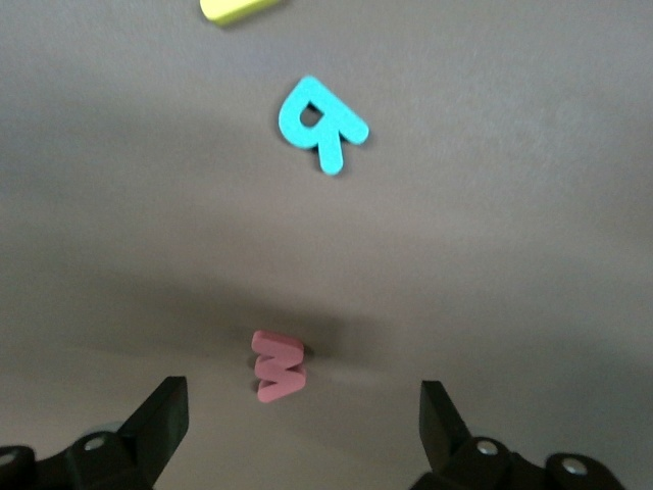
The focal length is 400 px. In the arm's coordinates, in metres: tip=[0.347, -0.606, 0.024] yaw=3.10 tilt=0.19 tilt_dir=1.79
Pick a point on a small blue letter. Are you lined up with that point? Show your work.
Small blue letter: pixel (339, 121)
Spot straight below the gripper: (305, 363)
Gap right in the image: about 0.017 m
Gap up in the image: about 0.110 m
Image right, in the arm's axes = (cos(yaw), sin(yaw)) = (cos(3.10), sin(3.10)) = (-0.999, 0.042)
Image up, in the arm's axes = (-sin(yaw), cos(yaw)) = (-0.042, -0.999)
Move = gap right * image right + gap up * image up = 0.017 * (-0.999, 0.042) + 0.110 * (-0.042, -0.999) = (-0.022, -0.109) m
Goal = tip + move = (0.347, -0.606) + (-0.022, -0.109) = (0.325, -0.715) m
Distance to move = sqrt((-0.022)^2 + (-0.109)^2) = 0.111 m
Lined up (within 0.02 m)? 0.111 >= 0.02, so no
